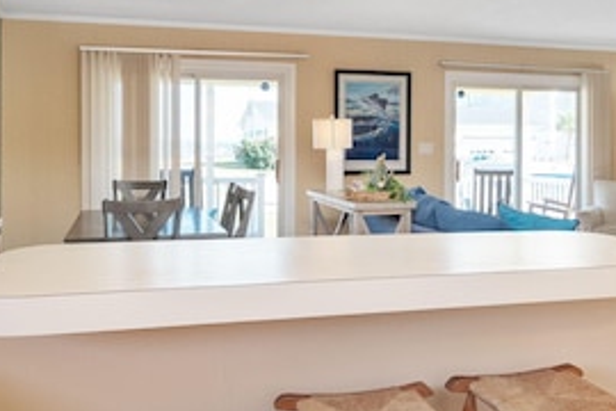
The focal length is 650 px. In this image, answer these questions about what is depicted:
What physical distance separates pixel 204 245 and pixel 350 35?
4851 millimetres

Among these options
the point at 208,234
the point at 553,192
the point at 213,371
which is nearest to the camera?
the point at 213,371

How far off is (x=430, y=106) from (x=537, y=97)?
1.31 meters

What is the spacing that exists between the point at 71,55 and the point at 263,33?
1.74 meters

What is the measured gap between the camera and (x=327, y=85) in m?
6.28

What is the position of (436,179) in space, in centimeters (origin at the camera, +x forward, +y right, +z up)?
(667, 133, 30)

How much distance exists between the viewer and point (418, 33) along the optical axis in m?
6.18

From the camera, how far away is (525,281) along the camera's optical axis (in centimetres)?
149

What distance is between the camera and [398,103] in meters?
6.49

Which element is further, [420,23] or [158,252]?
[420,23]

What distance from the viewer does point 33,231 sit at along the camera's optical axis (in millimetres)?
5754

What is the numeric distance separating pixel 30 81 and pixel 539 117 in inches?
203

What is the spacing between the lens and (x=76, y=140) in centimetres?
573

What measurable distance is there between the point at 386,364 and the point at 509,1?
140 inches

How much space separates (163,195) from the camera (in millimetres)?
5154

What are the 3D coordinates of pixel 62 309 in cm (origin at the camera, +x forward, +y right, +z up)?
(124, -45, -18)

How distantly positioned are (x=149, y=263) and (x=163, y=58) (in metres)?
4.51

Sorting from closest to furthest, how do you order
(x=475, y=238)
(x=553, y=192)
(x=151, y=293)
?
(x=151, y=293)
(x=475, y=238)
(x=553, y=192)

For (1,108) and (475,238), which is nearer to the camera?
(475,238)

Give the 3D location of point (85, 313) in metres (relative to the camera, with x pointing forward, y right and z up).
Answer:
(1.26, -0.42, -0.19)

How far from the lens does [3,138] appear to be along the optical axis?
5.61 meters

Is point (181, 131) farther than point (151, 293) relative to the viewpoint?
Yes

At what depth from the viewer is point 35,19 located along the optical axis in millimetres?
5493
